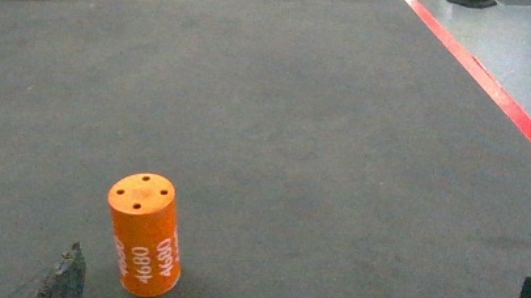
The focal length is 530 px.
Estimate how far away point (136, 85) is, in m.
0.717
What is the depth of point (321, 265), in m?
0.416
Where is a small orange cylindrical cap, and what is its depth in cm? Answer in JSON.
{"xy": [147, 235], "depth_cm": 35.2}
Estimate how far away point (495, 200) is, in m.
0.499
